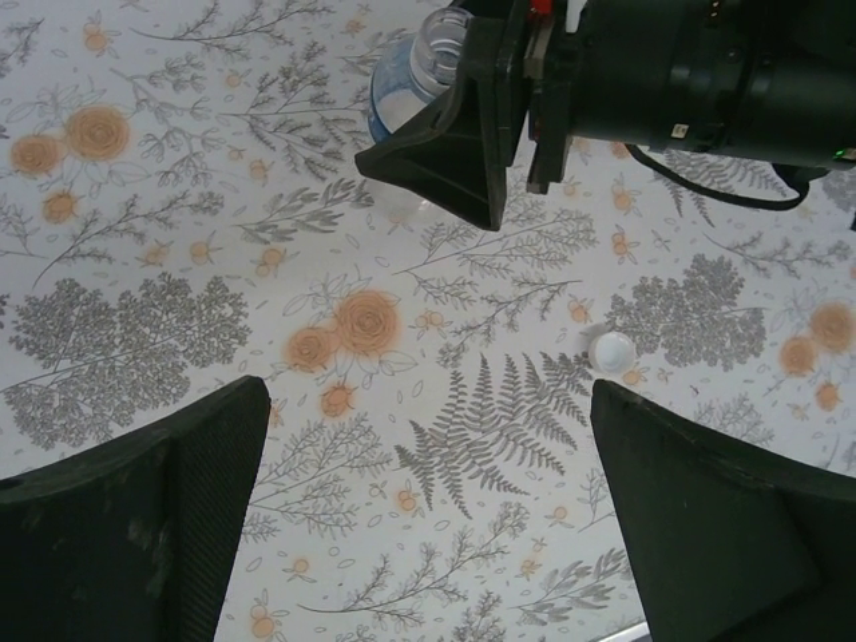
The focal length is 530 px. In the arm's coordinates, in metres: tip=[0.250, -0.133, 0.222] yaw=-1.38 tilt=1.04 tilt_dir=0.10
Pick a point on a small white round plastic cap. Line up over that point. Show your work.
Small white round plastic cap: at (614, 351)
Where the gripper would land: (382, 401)
Error right in the image ~ 0.164 m
Error up in the image ~ 0.038 m
Image right, in the arm's axes = (cos(yaw), sin(yaw)) = (cos(-1.38), sin(-1.38)) = (0.190, -0.982)
Image up, in the arm's axes = (-sin(yaw), cos(yaw)) = (0.982, 0.190)
Move = error right * image right + error up * image up = 0.164 * (0.190, -0.982) + 0.038 * (0.982, 0.190) = (0.068, -0.154) m
Target = tip + move = (0.250, -0.133) + (0.068, -0.154) = (0.318, -0.287) m
Distance to move = sqrt(0.068**2 + (-0.154)**2) = 0.168 m
Lined up to begin with (within 0.02 m)? 0.168 >= 0.02, so no
